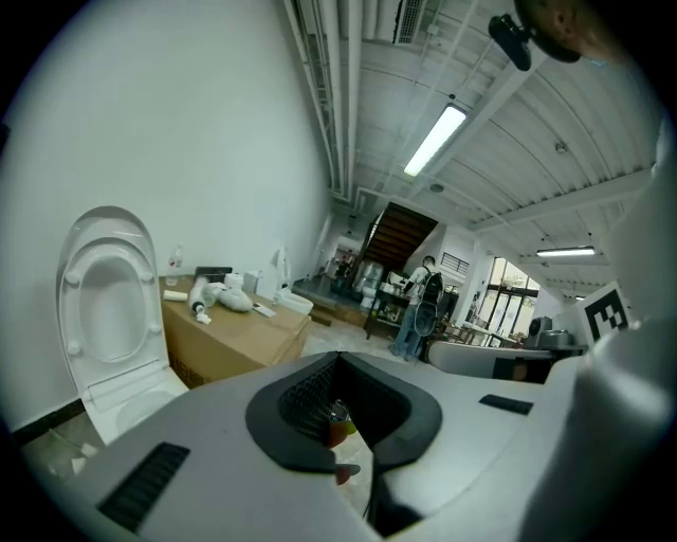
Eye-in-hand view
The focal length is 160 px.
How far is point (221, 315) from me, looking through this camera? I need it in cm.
59.6 cm
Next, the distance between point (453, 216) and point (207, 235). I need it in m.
3.878 m
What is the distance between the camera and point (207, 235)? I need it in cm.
85.9 cm
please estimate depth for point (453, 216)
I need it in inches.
109.0 in
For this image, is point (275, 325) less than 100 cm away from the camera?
yes
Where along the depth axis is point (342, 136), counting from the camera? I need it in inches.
64.2 in
